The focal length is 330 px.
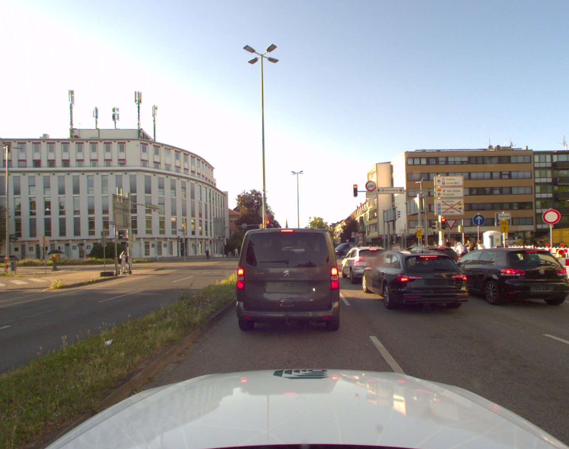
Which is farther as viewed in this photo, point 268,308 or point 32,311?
point 32,311

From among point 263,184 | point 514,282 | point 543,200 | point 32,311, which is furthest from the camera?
point 543,200

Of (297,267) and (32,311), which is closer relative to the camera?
(297,267)

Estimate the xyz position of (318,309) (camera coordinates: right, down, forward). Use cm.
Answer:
(58, 142, 543)

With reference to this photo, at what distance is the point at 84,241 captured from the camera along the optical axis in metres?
58.3

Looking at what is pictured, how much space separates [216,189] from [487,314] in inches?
2967

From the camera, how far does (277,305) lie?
18.2ft

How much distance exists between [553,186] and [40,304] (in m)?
75.3

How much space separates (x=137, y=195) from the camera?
193ft

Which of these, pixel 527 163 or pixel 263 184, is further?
pixel 527 163

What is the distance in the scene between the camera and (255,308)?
5.57 m

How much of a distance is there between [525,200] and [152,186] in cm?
6757

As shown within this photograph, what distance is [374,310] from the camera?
7649 mm

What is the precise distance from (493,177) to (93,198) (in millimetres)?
71183

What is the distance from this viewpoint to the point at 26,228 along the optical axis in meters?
57.6

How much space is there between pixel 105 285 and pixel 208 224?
56491 mm

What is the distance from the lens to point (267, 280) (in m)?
5.60

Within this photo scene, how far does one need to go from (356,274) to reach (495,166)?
59.3m

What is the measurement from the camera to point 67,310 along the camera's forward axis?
9055mm

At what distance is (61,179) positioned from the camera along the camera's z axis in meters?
58.7

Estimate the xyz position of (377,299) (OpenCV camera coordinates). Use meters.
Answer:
(2.73, 2.16, 9.37)

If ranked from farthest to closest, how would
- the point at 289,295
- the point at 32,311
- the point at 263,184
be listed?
the point at 263,184
the point at 32,311
the point at 289,295

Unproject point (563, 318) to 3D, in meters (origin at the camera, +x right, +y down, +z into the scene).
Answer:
(5.74, 1.90, 6.44)
